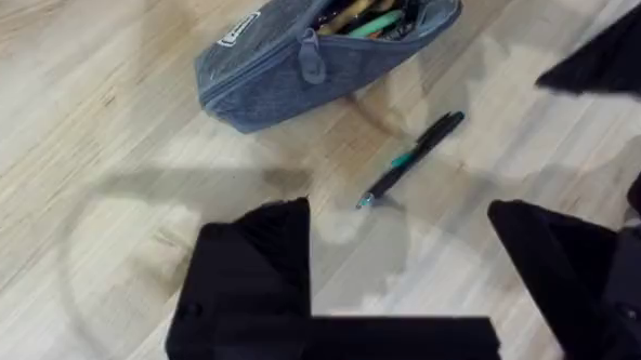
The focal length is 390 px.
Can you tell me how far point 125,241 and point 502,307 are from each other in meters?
0.356

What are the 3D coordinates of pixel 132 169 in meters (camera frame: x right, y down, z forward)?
(-0.154, -0.009, 0.320)

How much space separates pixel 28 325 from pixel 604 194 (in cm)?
56.2

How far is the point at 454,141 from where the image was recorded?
40.1 centimetres

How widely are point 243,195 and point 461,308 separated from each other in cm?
23.6

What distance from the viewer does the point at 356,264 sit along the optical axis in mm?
361

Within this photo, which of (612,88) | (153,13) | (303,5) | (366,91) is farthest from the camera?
(366,91)

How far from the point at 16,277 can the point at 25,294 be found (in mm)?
15

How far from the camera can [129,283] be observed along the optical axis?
31.0 cm

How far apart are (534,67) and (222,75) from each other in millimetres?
344

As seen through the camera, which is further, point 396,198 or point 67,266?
point 396,198

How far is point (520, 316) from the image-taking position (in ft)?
1.310

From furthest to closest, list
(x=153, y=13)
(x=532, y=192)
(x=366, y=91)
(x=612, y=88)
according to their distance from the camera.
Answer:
(x=532, y=192), (x=366, y=91), (x=153, y=13), (x=612, y=88)

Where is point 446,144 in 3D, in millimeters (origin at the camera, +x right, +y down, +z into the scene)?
(126, -36, 398)

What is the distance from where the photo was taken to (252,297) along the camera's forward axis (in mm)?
133

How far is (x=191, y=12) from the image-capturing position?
0.344 meters

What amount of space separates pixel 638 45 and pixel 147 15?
34.0 cm

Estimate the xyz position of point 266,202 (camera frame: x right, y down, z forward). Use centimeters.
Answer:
(-4.7, 2.0, 34.5)

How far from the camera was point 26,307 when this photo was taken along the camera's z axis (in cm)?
29.0

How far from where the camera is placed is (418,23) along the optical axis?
358mm

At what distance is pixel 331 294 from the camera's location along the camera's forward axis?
35.2 cm

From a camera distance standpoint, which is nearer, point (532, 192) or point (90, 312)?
point (90, 312)

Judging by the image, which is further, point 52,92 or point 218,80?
point 52,92
